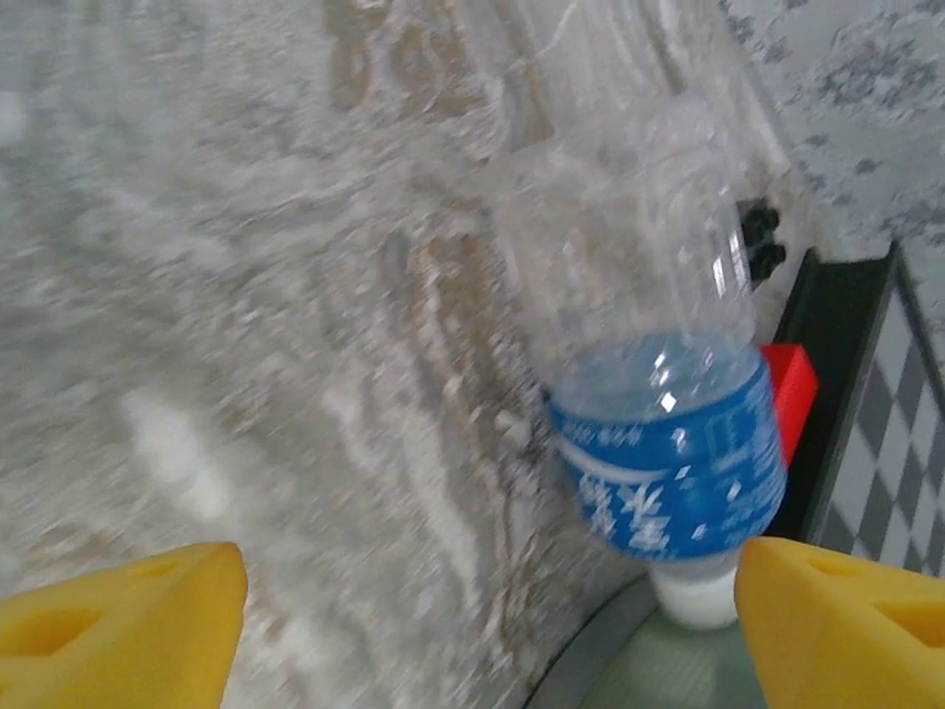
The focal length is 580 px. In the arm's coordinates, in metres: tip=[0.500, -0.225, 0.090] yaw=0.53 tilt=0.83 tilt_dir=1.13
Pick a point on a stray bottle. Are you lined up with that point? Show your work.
Stray bottle: at (650, 384)
Going straight down, the gripper lands at: (308, 495)
Error right in the image ≈ 0.070 m
Error up in the image ≈ 0.026 m
Image right, in the arm's axes = (cos(yaw), sin(yaw)) = (cos(0.53), sin(0.53)) = (0.863, 0.506)
Image up, in the arm's axes = (-sin(yaw), cos(yaw)) = (-0.506, 0.863)
Move = error right * image right + error up * image up = 0.070 * (0.863, 0.506) + 0.026 * (-0.506, 0.863) = (0.047, 0.058) m
New position = tip + move = (0.500, -0.225) + (0.047, 0.058) = (0.547, -0.167) m
Length of the move = sqrt(0.047^2 + 0.058^2) = 0.075 m
Lined up (within 0.02 m)? 0.075 >= 0.02, so no
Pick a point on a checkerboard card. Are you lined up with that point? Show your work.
Checkerboard card: at (874, 442)
Going straight down, the gripper lands at: (308, 495)
Error right in the image ≈ 0.270 m
Error up in the image ≈ -0.011 m (as if seen from straight overhead; perspective puts the point's pixel above the landing spot)
Image right, in the arm's axes = (cos(yaw), sin(yaw)) = (cos(0.53), sin(0.53)) = (0.863, 0.506)
Image up, in the arm's axes = (-sin(yaw), cos(yaw)) = (-0.506, 0.863)
Move = error right * image right + error up * image up = 0.270 * (0.863, 0.506) + (-0.011) * (-0.506, 0.863) = (0.239, 0.127) m
New position = tip + move = (0.500, -0.225) + (0.239, 0.127) = (0.739, -0.098) m
Length of the move = sqrt(0.239^2 + 0.127^2) = 0.271 m
Lined up (within 0.02 m)? 0.271 >= 0.02, so no
